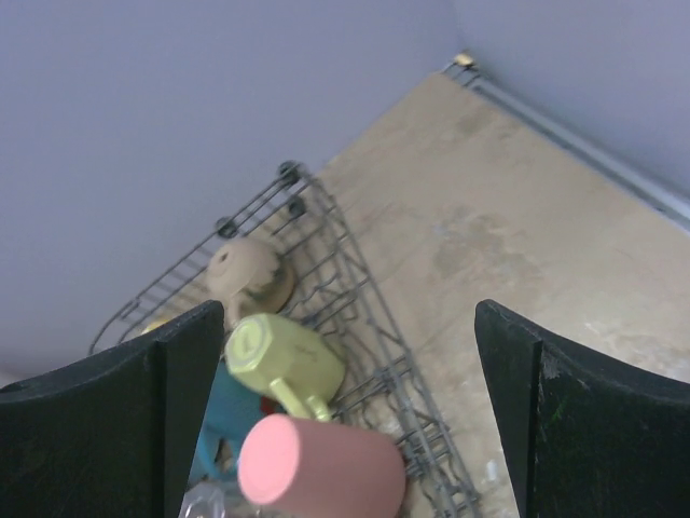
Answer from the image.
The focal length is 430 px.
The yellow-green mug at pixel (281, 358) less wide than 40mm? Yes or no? no
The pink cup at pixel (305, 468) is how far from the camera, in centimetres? 28.7cm
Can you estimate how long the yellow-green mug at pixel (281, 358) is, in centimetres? 12.5cm
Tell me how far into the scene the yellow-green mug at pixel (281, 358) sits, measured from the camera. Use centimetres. 39.6cm
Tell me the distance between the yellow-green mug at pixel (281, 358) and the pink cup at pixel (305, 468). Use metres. 0.125m
